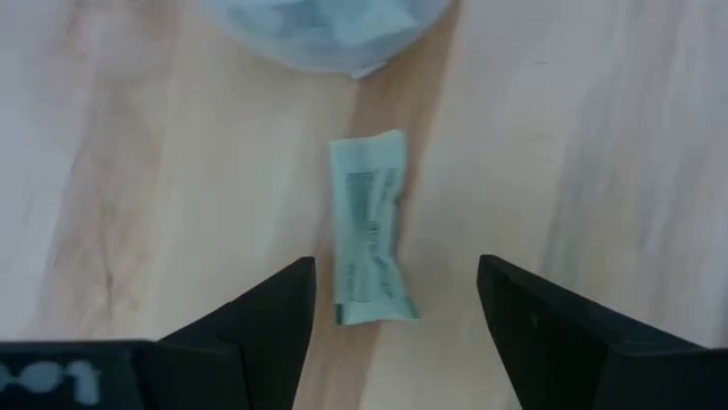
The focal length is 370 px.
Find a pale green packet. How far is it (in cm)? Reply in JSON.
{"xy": [372, 300], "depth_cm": 11.8}
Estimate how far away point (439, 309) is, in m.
0.118
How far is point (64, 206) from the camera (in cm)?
14.1
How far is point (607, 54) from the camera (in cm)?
11.4
